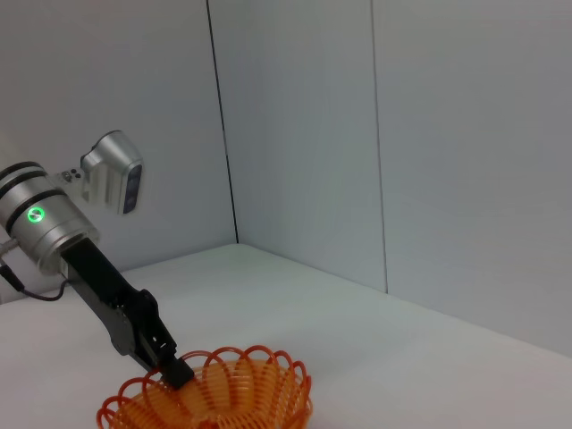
As the crow flies, point (x=490, y=412) to the basket at (x=210, y=397) is 0.218 m.
The basket at (x=210, y=397) and point (x=156, y=44) differ in depth, and the closer of them is the basket at (x=210, y=397).
The range from the camera to point (x=13, y=227) is 0.407 m.
The estimated distance from point (x=62, y=240) to point (x=58, y=383) is 0.203 m.
The segment joining point (x=25, y=90) and point (x=156, y=44) has a length of 0.211 m.
Out of point (x=470, y=242) and point (x=490, y=412), the one further from the camera is point (x=470, y=242).
Of point (x=25, y=90) and point (x=58, y=383), the one nearer the lens is point (x=58, y=383).
The distance separating point (x=470, y=242) and point (x=13, y=227) is roughly 0.407 m.
